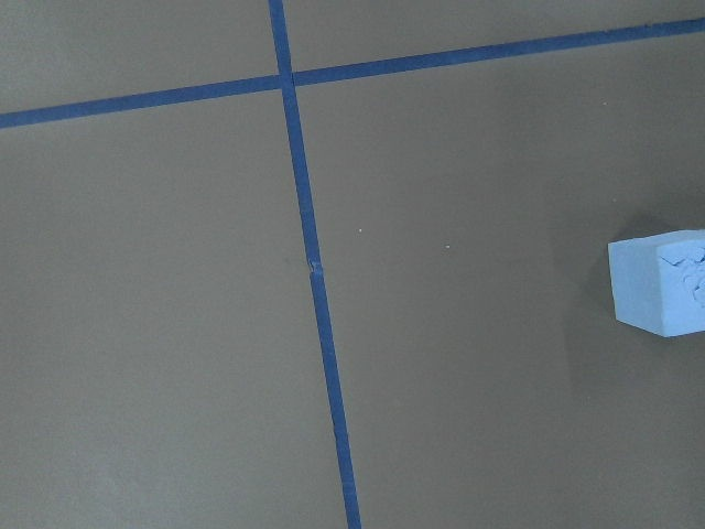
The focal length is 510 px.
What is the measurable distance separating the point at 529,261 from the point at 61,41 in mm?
372

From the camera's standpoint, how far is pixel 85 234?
1.212 ft

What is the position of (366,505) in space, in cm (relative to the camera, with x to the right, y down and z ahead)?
(1.0, 18.1, 38.9)

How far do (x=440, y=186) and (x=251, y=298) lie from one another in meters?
0.160

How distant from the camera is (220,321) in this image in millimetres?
377

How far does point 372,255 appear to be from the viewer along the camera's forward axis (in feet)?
1.238

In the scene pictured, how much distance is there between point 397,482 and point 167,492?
0.565 feet

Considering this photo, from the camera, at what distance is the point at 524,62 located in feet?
1.220

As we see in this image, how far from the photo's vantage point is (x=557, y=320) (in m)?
0.385

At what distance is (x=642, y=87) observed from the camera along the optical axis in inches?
14.78

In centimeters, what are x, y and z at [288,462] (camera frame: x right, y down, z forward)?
(-4.9, 14.6, 38.5)

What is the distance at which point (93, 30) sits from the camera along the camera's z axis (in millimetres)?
361

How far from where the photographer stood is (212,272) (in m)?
0.374

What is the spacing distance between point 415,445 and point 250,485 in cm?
12.8

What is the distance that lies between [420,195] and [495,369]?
142mm

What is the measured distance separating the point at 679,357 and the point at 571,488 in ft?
0.427

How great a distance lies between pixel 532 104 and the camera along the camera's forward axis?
14.72 inches

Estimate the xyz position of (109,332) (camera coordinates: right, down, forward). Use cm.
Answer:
(-17.8, 4.7, 37.5)
